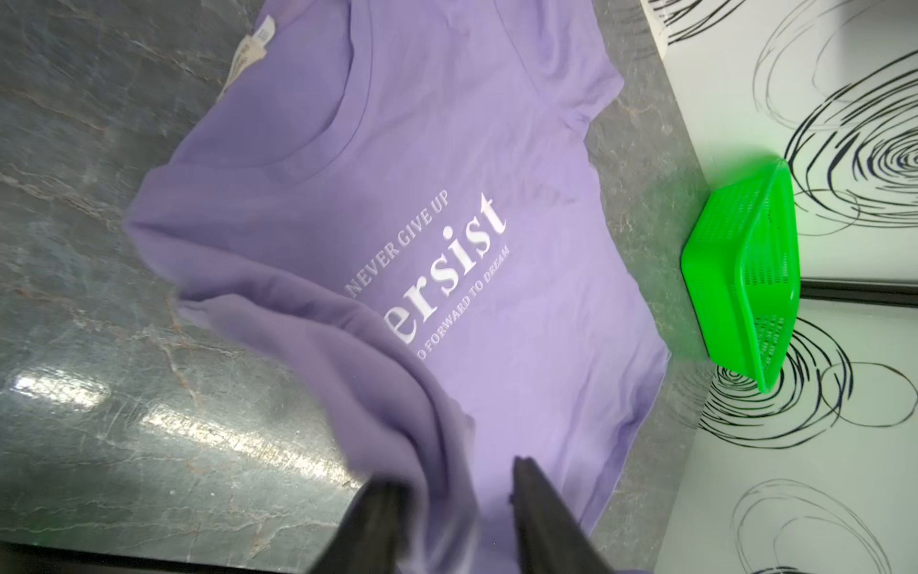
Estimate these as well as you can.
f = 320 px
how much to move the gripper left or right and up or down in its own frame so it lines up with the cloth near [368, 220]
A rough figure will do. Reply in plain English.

The sideways and vertical offset from the gripper's axis to the cloth near [368, 220] is 7cm left and 2cm up.

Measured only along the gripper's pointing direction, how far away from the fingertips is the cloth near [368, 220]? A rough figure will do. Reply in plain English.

Counting only the direction the gripper points, the cloth near [368, 220] is ahead of the jaw tips by 18cm.

